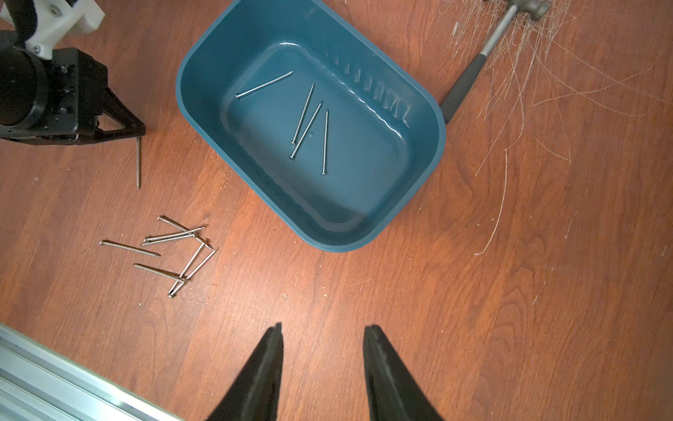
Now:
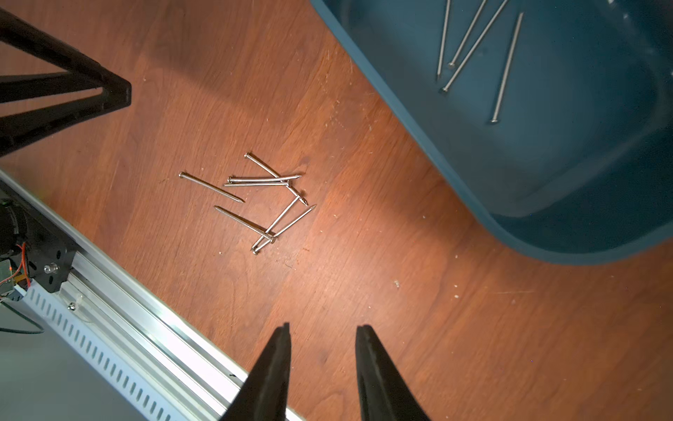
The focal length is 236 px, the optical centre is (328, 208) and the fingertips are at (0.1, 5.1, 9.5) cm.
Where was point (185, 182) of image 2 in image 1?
[106, 248]
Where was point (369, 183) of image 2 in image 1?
[255, 224]
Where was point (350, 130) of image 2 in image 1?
[238, 189]
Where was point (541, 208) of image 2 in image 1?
[360, 223]
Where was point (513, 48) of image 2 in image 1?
[326, 130]
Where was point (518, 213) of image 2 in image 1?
[347, 229]
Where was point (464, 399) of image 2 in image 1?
[344, 375]
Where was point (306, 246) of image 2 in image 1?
[214, 281]
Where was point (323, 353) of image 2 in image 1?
[236, 372]
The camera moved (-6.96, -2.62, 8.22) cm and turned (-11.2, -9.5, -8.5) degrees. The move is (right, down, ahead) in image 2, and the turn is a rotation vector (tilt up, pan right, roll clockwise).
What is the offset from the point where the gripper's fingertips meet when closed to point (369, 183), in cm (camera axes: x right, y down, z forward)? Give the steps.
Match in image 1: (255, 224)
Lens distortion: small
Corrected for the turn = (255, 224) rotated by (11.2, 9.5, 8.5) degrees = (298, 170)
Shift in x = 298 - 369 = -71 px
Pixels from centre = 298 - 328 = -30 px
Depth = (focal length * move right - pixels from centre * move ahead) / shift = (236 * (-6.96) - (-30) * 8.22) / (-71) = (-1642.56 - (-246.6)) / (-71) = -1395.96 / (-71) = 19.7 cm
Right of the camera: about 3.4 cm
Down from the camera: about -1.9 cm
Offset = (right, down, depth) - fingertips = (3.4, -1.9, 19.7) - (0.1, 5.1, 9.5) = (3.3, -7.0, 10.2) cm
Between the fingers? no
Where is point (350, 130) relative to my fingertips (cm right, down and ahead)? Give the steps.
Match in image 1: (238, 189)
Lens distortion: small
Corrected for the turn = (238, 189) rotated by (11.2, 9.5, 8.5) degrees = (285, 133)
Shift in x = 285 - 350 = -65 px
Pixels from centre = 285 - 328 = -43 px
Depth = (focal length * move right - pixels from centre * move ahead) / shift = (236 * (-6.96) - (-43) * 8.22) / (-65) = (-1642.56 - (-353.46)) / (-65) = -1289.1 / (-65) = 19.8 cm
Right of the camera: about 1.9 cm
Down from the camera: about -6.1 cm
Offset = (right, down, depth) - fingertips = (1.9, -6.1, 19.8) - (0.1, 5.1, 9.5) = (1.8, -11.2, 10.3) cm
Between the fingers? no
